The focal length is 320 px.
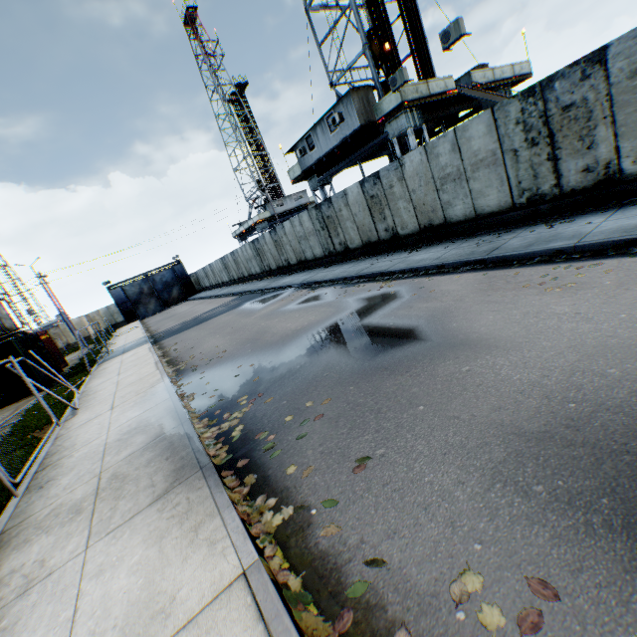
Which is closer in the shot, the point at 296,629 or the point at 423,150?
the point at 296,629

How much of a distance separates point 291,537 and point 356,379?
261 cm

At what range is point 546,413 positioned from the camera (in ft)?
10.0

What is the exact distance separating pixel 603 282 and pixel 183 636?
6.65 meters

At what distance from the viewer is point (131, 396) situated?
8.73 m

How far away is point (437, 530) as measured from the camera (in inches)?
95.8

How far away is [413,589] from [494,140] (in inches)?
434

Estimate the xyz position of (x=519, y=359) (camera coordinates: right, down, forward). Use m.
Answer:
(2.51, 0.52, 3.99)

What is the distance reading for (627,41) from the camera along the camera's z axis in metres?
6.59

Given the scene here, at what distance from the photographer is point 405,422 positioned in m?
3.72

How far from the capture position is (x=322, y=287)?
14.2 meters

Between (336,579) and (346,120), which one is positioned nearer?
(336,579)

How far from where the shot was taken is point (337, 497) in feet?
10.2

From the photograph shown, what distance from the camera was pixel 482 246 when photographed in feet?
29.9

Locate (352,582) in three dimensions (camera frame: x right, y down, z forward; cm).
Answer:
(25, 193, 233)

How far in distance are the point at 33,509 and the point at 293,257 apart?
1929 cm

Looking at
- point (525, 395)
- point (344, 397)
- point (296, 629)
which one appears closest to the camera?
point (296, 629)

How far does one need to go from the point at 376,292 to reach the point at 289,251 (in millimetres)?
14016

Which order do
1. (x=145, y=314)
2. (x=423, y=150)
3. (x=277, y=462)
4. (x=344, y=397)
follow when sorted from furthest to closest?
(x=145, y=314) > (x=423, y=150) > (x=344, y=397) > (x=277, y=462)

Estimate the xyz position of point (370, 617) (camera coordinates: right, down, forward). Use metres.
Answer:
(0.34, 1.96, 2.09)

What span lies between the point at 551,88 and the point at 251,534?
11.1m

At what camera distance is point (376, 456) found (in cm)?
340

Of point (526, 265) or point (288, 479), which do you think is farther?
point (526, 265)
